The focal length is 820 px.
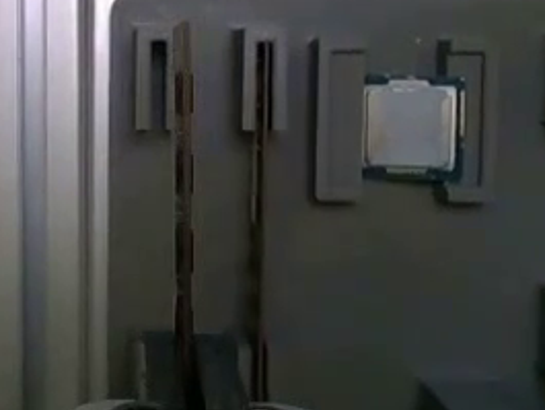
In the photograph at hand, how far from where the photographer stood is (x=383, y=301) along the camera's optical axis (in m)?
0.31

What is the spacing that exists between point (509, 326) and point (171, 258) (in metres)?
0.13

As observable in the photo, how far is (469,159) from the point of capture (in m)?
0.30

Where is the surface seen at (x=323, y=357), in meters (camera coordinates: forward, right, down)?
(0.313, 0.017, 0.055)

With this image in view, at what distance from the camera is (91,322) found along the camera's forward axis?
30.2 cm

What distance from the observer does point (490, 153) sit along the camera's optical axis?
302 mm

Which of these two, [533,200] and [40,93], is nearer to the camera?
[40,93]

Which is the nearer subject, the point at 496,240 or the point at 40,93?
the point at 40,93

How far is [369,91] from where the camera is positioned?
0.29 metres

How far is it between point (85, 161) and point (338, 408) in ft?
0.42

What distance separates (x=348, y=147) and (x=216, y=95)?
4.9 cm

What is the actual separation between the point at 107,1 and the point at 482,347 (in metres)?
0.19

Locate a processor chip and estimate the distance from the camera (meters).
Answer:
[412, 124], 0.296 meters

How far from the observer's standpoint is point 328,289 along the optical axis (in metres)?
0.31

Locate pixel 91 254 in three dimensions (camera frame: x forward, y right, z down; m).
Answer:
(0.298, -0.067, 0.018)

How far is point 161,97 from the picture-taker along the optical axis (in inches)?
11.02

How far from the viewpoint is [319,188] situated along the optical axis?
0.29 meters

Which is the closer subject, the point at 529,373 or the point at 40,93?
the point at 40,93

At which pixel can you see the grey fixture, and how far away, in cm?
(494, 305), 32.2 cm
